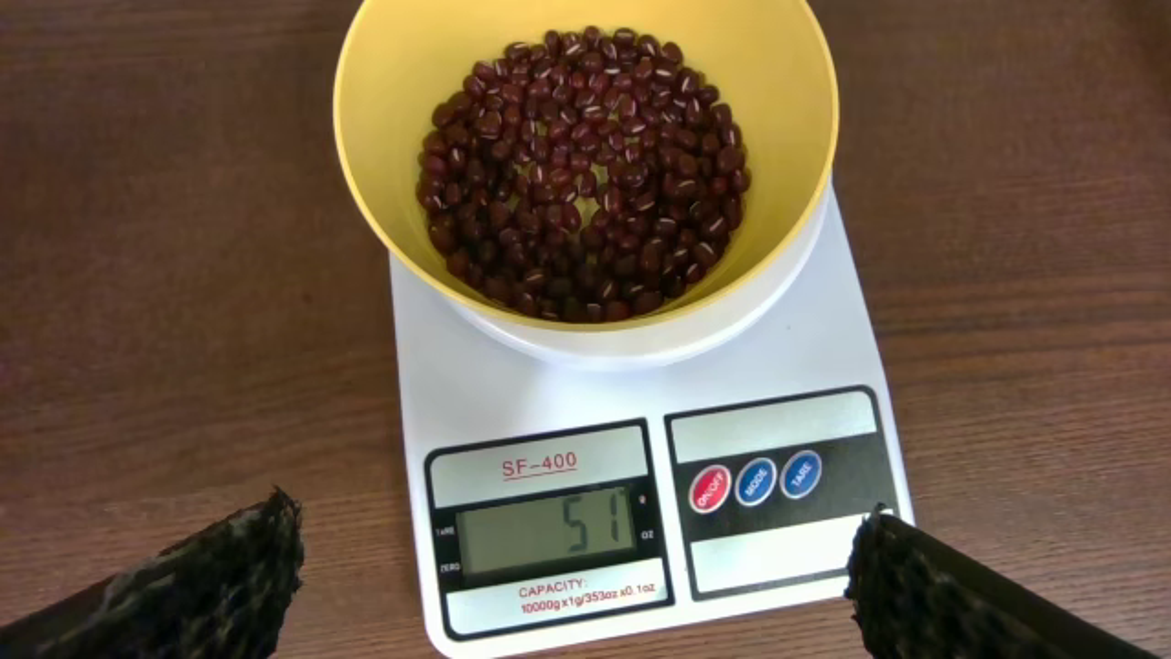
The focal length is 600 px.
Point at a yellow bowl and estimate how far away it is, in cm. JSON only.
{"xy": [751, 39], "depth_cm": 16.5}
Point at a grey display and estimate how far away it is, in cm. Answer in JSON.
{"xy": [558, 528], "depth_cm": 17.8}
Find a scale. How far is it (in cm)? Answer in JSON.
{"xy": [644, 500], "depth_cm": 18.0}
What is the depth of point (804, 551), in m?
0.180
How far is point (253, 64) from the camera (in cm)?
23.7
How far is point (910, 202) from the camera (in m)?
0.230
